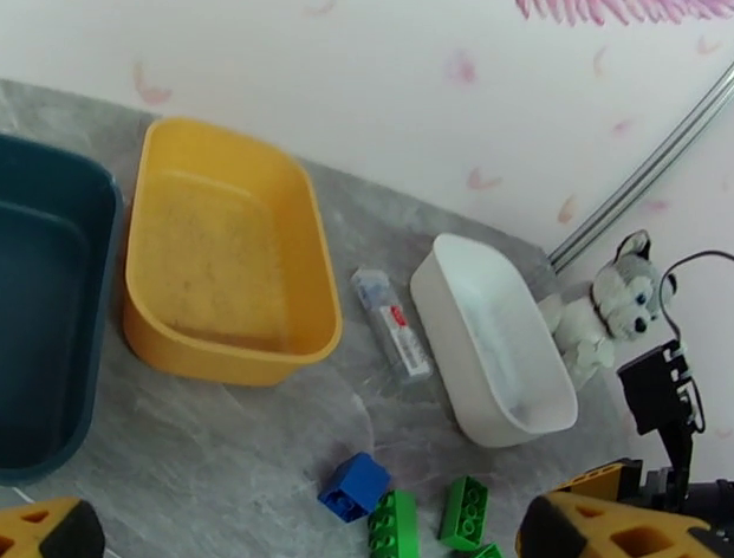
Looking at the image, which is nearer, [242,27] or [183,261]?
[183,261]

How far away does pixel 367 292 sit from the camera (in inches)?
19.50

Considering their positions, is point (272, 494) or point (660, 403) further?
point (272, 494)

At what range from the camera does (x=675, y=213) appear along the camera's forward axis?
754mm

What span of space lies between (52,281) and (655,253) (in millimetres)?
890

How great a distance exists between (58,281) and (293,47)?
1.128ft

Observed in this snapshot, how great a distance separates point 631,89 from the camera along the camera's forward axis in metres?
0.65

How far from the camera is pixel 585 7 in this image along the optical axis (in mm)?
522

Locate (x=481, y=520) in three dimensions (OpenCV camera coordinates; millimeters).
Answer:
(105, 208, 387)

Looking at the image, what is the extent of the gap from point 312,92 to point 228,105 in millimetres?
98

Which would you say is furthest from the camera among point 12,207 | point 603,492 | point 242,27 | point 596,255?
point 596,255

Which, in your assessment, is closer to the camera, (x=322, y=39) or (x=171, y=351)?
(x=171, y=351)

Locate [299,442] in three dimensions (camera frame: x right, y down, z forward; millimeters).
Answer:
(-50, 124, 362)

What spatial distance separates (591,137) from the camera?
28.11 inches

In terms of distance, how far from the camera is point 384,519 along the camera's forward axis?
335mm

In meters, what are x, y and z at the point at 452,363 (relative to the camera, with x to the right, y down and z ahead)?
(0.085, 0.083, 0.484)

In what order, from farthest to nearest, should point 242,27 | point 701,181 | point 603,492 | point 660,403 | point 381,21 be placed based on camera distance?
point 701,181, point 381,21, point 242,27, point 603,492, point 660,403

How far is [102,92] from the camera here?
458mm

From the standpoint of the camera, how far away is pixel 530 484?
1.600 feet

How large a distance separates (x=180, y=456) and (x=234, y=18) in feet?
1.36

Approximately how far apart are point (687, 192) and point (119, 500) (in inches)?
36.40

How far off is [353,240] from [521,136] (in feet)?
1.03

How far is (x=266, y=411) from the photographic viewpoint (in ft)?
1.19
